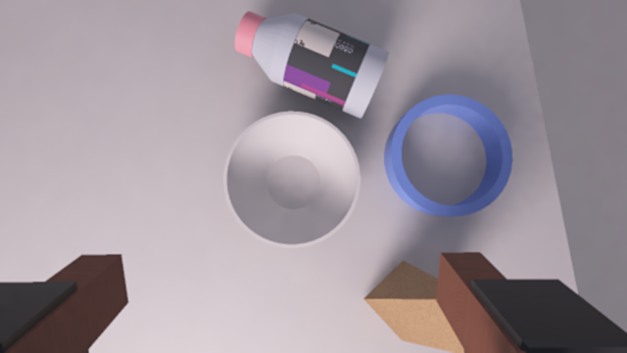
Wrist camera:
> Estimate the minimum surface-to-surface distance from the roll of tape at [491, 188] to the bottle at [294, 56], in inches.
roughly 1.1 in
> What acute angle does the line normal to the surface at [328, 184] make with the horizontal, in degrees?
roughly 46 degrees
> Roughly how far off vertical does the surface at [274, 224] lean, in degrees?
roughly 41 degrees
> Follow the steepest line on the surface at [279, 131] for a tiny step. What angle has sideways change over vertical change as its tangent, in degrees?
roughly 37 degrees
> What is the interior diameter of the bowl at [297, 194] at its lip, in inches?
roughly 3.6 in
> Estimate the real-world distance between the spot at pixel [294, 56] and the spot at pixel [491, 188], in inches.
roughly 6.8 in
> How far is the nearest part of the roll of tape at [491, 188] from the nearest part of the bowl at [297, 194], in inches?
roughly 1.1 in
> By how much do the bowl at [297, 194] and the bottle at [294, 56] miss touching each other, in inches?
roughly 0.6 in
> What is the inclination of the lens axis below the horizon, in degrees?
roughly 85 degrees
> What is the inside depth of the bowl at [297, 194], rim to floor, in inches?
roughly 1.3 in
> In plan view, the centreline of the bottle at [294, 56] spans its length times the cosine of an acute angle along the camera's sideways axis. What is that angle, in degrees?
roughly 23 degrees
